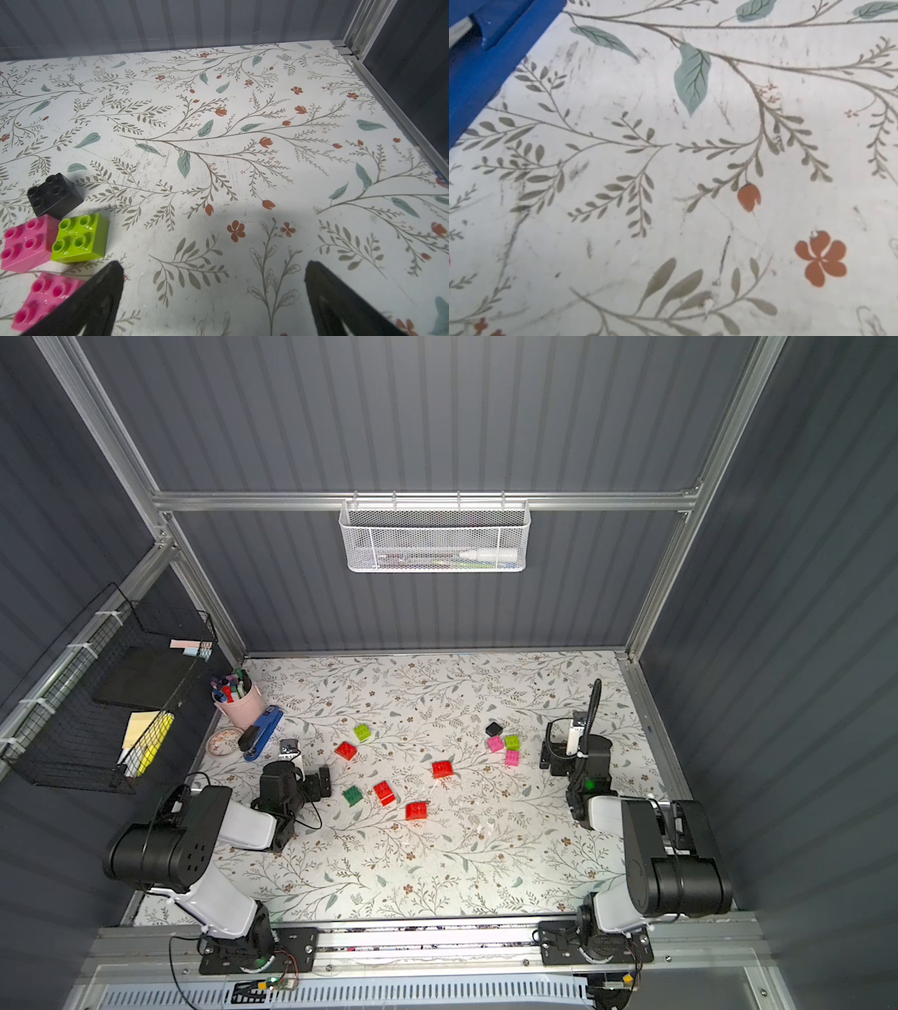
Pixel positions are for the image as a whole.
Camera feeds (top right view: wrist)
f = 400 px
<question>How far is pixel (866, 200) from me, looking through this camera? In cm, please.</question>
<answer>12.8 centimeters</answer>
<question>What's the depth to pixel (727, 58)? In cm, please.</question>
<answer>17.8 centimeters</answer>
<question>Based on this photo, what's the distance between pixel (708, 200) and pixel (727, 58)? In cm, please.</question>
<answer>6.8 centimeters</answer>
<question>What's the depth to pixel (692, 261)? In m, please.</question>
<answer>0.126 meters</answer>
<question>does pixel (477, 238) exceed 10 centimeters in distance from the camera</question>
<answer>yes</answer>
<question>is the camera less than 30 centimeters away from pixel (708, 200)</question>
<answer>yes</answer>
